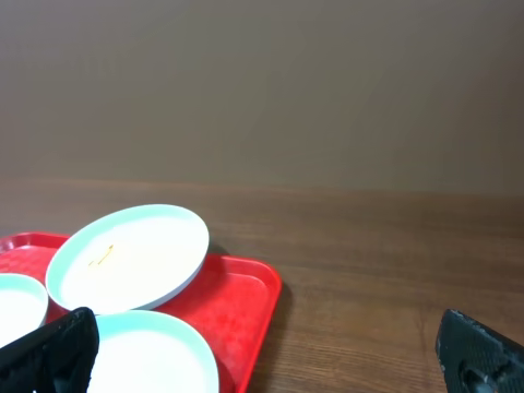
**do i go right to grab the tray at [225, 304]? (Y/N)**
N

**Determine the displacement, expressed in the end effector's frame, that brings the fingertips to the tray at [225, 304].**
4.5 cm to the left / 18.2 cm down / 21.3 cm forward

